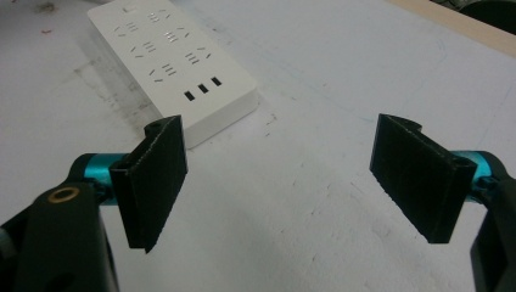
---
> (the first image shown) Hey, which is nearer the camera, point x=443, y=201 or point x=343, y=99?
point x=443, y=201
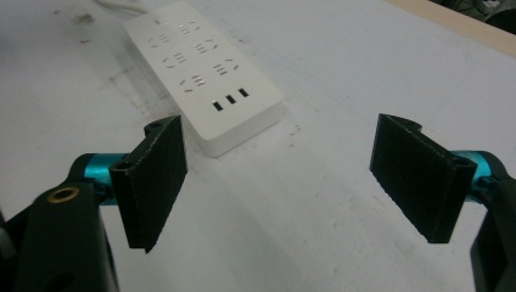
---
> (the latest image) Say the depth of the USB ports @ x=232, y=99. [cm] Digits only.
24.1
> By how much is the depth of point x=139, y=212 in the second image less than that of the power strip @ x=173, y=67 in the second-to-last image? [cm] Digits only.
17.1
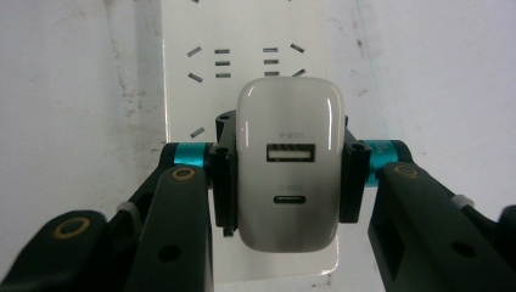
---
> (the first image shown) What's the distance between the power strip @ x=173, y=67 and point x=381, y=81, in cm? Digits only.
21.0
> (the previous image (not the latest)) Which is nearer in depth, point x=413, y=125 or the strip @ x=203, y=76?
point x=413, y=125
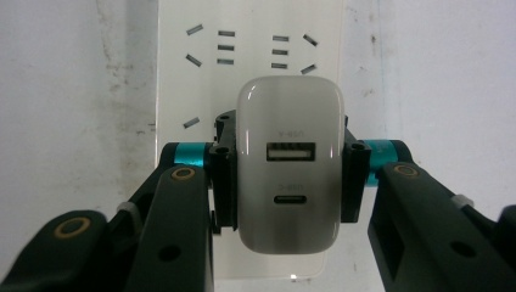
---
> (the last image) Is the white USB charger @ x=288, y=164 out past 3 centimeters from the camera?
Yes
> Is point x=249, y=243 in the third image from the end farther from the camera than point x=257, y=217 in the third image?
Yes
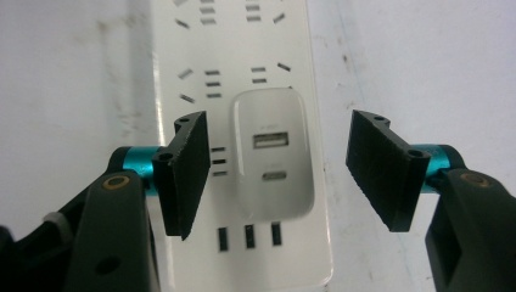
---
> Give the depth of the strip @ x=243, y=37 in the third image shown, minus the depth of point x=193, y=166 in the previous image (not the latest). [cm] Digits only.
6.0
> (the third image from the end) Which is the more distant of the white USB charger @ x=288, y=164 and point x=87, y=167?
point x=87, y=167
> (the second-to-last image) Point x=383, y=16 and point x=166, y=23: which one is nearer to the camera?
point x=166, y=23
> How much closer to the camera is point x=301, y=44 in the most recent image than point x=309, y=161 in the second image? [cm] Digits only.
9.2
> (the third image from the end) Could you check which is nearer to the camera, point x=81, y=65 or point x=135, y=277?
point x=135, y=277
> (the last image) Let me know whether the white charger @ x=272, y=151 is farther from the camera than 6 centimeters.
Yes
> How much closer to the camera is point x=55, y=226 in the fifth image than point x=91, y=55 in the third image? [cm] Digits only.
9.4
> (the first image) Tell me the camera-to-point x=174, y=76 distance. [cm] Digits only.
24.0
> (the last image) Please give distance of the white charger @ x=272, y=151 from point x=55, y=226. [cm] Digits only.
9.5
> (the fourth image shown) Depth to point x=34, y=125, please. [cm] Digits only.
14.1
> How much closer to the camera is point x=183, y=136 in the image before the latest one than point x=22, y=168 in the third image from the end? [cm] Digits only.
3.8
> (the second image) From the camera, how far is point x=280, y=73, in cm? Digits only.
30.1
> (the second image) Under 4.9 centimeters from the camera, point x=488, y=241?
No
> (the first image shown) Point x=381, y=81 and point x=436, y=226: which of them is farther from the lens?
point x=381, y=81
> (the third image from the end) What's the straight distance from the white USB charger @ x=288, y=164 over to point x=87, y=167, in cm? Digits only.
13.6
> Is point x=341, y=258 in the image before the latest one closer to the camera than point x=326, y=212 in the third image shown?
No
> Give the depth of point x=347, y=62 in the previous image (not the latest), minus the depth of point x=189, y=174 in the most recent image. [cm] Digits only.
6.9
